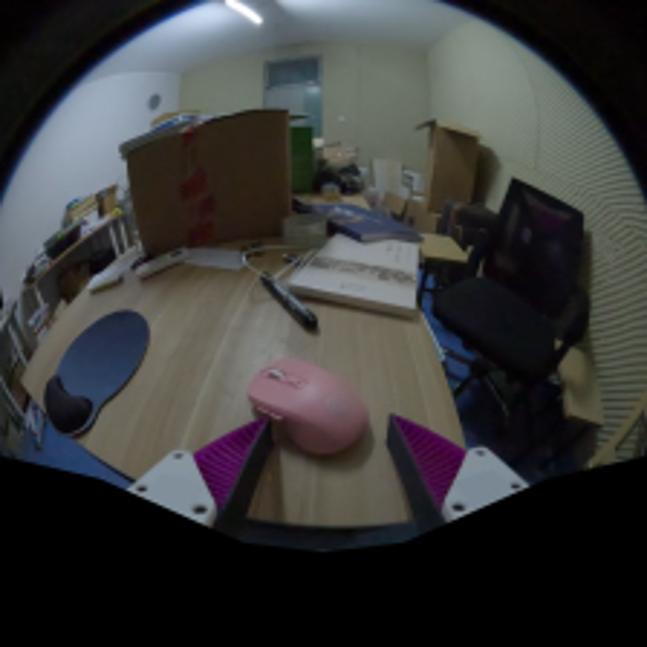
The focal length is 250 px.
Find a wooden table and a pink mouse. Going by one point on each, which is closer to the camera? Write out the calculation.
Wooden table: at (203, 333), depth ≈ 29.8 cm
Pink mouse: at (310, 408), depth ≈ 16.9 cm
Depths: 16.9 < 29.8
Closer: pink mouse
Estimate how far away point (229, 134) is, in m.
0.394
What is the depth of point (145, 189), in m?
0.431
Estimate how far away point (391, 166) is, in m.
2.844
